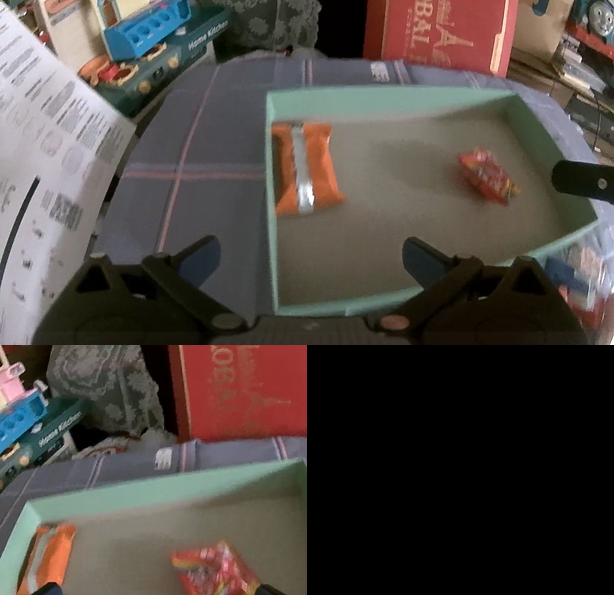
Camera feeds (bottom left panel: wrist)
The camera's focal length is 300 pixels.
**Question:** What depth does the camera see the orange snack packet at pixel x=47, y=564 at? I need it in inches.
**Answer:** approx. 13.2 in

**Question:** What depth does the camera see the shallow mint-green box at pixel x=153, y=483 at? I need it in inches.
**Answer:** approx. 14.4 in

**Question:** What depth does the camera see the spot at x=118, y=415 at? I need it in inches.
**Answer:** approx. 40.8 in

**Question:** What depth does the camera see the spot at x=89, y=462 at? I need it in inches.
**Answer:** approx. 21.7 in

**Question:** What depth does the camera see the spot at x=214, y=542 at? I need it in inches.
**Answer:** approx. 12.9 in

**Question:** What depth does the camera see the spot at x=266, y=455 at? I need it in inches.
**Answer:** approx. 17.3 in

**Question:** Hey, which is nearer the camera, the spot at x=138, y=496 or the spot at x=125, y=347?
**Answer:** the spot at x=138, y=496

